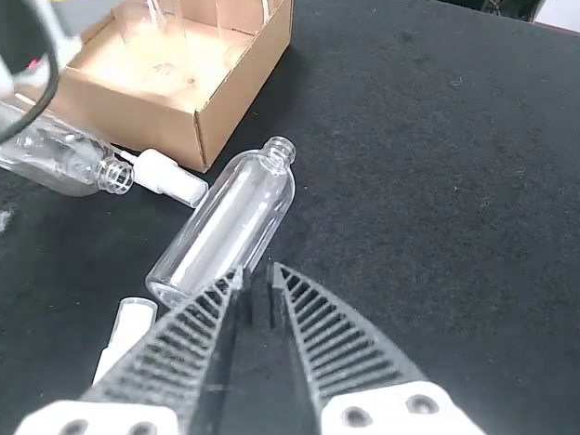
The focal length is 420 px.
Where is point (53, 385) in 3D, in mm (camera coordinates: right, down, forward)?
(-109, 77, 193)

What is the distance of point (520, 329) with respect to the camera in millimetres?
218

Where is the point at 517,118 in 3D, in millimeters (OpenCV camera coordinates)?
(160, -70, 299)

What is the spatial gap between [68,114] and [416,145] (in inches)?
9.22

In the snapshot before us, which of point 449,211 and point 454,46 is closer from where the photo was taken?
point 449,211

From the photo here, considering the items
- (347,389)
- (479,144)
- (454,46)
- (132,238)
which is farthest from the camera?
(454,46)

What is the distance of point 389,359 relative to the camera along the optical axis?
0.096 metres

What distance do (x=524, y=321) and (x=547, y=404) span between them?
0.132ft

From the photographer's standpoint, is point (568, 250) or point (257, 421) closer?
point (257, 421)

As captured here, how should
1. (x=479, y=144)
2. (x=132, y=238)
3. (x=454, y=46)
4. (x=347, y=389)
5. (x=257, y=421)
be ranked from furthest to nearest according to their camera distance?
(x=454, y=46) > (x=479, y=144) > (x=132, y=238) > (x=257, y=421) > (x=347, y=389)

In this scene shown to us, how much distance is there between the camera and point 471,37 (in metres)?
0.347

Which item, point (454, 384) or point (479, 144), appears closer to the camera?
point (454, 384)

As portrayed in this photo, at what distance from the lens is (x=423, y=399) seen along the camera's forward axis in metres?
0.084

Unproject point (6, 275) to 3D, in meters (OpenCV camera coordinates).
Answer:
(-0.149, 0.030, 0.220)

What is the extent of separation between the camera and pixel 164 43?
328mm

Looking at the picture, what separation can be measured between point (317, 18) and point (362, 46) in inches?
2.00

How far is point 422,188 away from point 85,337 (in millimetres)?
207

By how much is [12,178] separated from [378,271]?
223 millimetres

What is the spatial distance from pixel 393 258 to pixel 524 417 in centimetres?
9.5

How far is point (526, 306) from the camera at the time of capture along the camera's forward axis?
0.225m

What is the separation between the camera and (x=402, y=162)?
276mm

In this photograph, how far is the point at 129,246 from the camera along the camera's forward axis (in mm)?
231

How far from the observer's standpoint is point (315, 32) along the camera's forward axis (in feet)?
1.140
